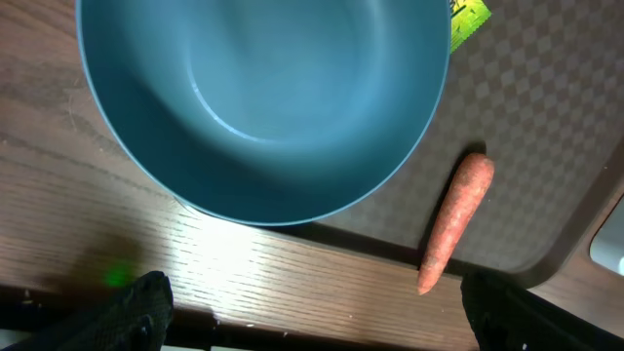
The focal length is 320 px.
Horizontal alignment with the carrot @ (473,176) requires moving which way, left or right? Reply in plain English. Right for the carrot @ (473,176).
Looking at the wrist camera feed, what's the up/down separation between the yellow-green snack packet @ (473,16) and the gripper's pointing line? Reply in plain English. 3.0 in up in the tool frame.
Is the yellow-green snack packet @ (473,16) leftwards compared to the claw? No
find the forward offset of the carrot @ (473,176) from the fingertips along the tool axis
Reply in plain English. I'd say 6.4 in.
How far must the end effector move forward until its tips are level with the yellow-green snack packet @ (473,16)? Reply in plain English. About 7.3 in.
